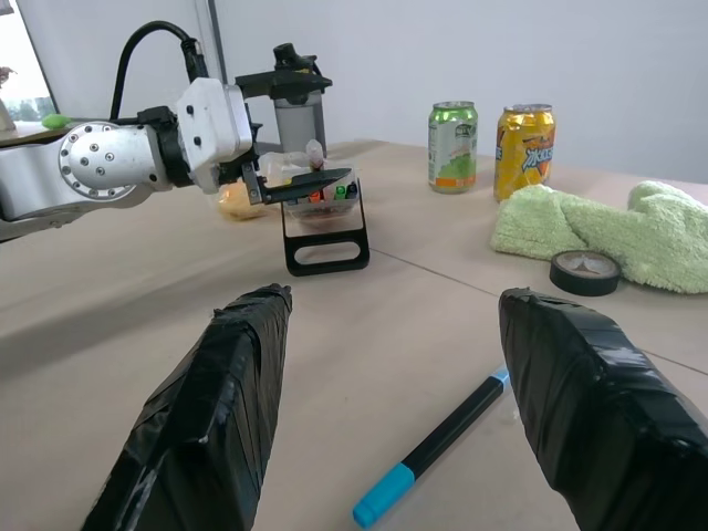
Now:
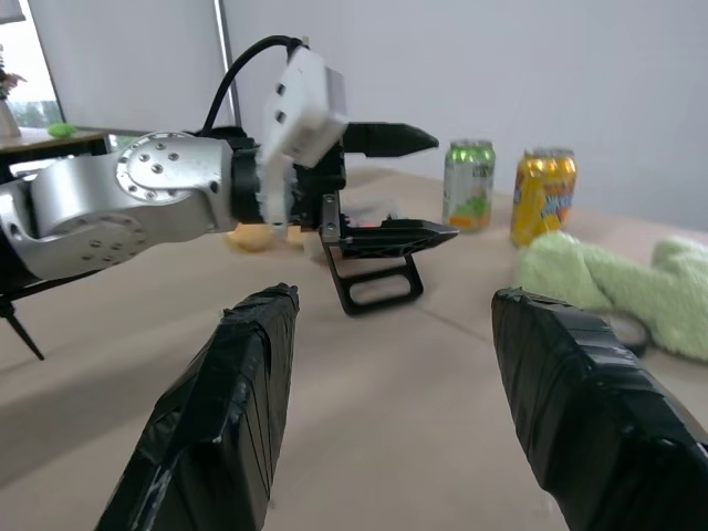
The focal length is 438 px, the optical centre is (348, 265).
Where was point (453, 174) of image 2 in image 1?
[436, 135]
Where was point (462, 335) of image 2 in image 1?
[444, 282]
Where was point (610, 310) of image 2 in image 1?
[583, 250]
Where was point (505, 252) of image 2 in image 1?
[488, 208]
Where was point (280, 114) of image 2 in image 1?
moved
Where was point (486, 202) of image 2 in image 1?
[470, 162]
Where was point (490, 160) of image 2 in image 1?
[472, 119]
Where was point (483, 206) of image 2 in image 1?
[468, 165]
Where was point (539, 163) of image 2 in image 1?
[518, 118]
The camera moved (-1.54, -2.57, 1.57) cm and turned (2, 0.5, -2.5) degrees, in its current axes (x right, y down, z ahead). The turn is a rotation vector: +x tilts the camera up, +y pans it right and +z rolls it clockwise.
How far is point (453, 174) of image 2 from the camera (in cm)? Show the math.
In image 1: (436, 135)
Lens distortion: small
With the camera's turn undone = (436, 135) rotated by (-2, -0.5, 2.5) degrees = (436, 155)
Shift in y = 155 − 174 = -19 px
Pixels from centre = 155 − 265 = -110 px
Depth = (focal length × move down − pixels from centre × move ahead) / shift = (438 × (-2.57) − (-110) × 1.57) / (-19) = (-1125.66 − (-172.7)) / (-19) = -952.96 / (-19) = 50.2 cm
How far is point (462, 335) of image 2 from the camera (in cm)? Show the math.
In image 1: (444, 282)
Lens distortion: small
With the camera's turn undone = (444, 282) rotated by (-2, -0.5, 2.5) degrees = (439, 301)
Shift in y = 301 − 335 = -34 px
Pixels from centre = 301 − 265 = 36 px
Depth = (focal length × move down − pixels from centre × move ahead) / shift = (438 × (-2.57) − 36 × 1.57) / (-34) = (-1125.66 − 56.52) / (-34) = -1182.18 / (-34) = 34.8 cm
